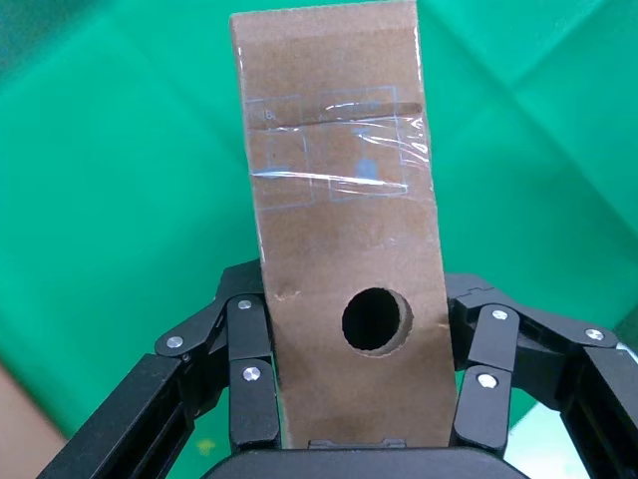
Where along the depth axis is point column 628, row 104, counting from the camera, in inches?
19.4 in
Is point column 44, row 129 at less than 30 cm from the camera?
No
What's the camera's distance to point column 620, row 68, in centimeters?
49.0 cm
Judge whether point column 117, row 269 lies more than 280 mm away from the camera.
Yes
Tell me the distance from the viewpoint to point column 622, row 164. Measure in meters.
0.490 m
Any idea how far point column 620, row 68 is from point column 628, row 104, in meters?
0.041 m
